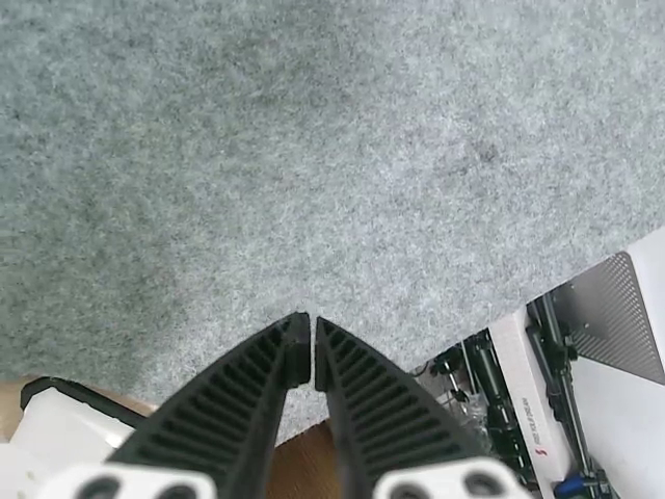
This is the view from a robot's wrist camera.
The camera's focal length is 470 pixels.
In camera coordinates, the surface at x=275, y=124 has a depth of 0.236 metres.
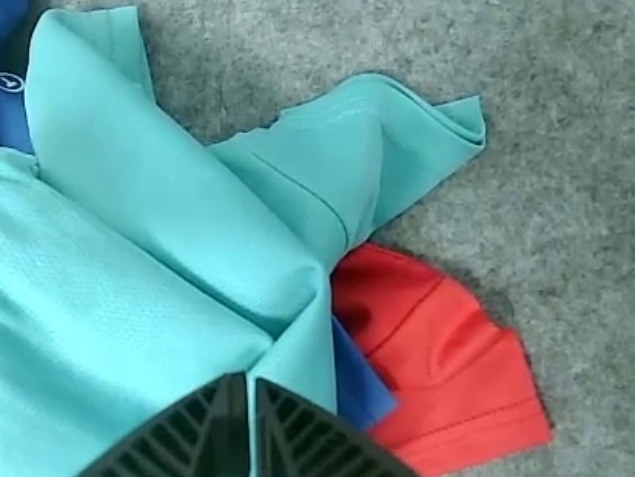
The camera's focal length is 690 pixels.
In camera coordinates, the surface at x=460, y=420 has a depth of 0.263 metres.
